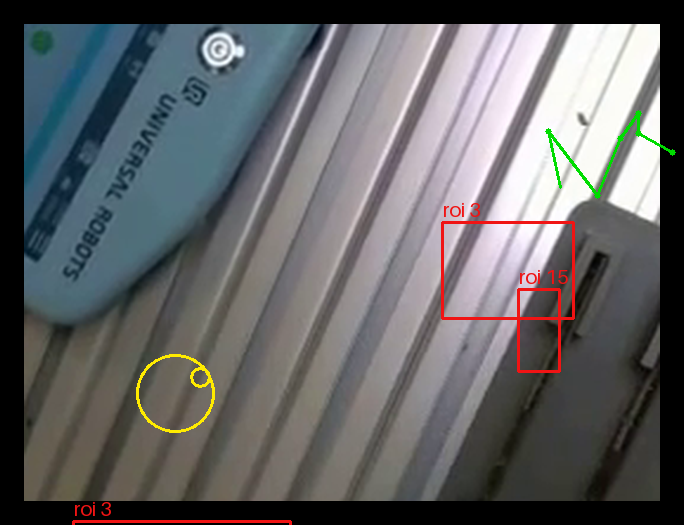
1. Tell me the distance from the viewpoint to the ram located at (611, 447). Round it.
That's 34 cm.
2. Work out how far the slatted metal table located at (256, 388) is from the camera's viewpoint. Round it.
Somewhere near 38 cm.
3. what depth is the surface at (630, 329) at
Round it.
34 cm or so.
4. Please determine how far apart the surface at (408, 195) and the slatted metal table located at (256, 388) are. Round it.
Roughly 10 cm.
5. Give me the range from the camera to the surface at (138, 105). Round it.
Estimated at 35 cm.
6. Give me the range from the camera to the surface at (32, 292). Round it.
Depth: 36 cm.
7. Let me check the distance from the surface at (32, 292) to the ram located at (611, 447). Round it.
They're about 23 cm apart.
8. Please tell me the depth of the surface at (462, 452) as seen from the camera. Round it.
Estimated at 35 cm.
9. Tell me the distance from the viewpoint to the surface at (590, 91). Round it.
Somewhere near 35 cm.
